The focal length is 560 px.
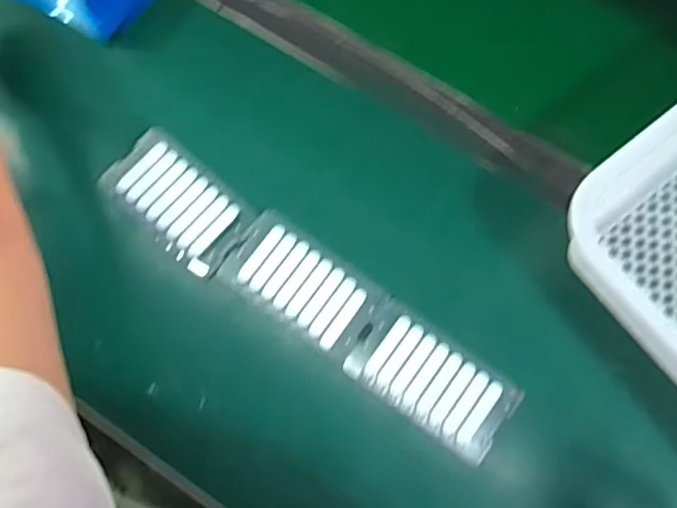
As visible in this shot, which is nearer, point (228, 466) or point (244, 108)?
point (228, 466)

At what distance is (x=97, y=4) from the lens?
48.9 centimetres

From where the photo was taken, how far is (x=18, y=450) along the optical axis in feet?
0.659

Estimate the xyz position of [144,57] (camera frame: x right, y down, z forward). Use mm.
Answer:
(-178, -179, 512)

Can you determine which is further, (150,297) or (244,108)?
(244,108)

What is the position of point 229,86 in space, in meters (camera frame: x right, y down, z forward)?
(-0.100, -0.151, 0.510)

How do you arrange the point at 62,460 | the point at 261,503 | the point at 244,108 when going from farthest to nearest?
the point at 244,108 → the point at 261,503 → the point at 62,460

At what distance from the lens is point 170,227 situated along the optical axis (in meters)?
0.449

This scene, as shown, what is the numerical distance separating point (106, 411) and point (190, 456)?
0.075 meters

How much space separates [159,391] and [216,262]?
111 mm

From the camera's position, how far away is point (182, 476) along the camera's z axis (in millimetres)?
413

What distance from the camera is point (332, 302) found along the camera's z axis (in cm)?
43.9

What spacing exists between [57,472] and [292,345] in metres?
0.236

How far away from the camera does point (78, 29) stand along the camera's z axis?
495mm

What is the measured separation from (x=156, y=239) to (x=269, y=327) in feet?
0.386

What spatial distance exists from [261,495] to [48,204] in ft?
0.992

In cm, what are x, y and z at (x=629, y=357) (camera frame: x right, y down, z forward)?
(22.2, 8.1, 44.3)

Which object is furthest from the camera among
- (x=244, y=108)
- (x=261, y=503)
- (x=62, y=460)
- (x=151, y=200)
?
(x=244, y=108)

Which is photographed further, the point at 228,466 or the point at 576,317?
the point at 576,317

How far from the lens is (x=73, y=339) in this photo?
436 millimetres

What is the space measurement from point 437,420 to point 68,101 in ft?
1.390

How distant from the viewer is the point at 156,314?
441 millimetres

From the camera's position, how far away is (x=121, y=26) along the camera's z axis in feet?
1.659
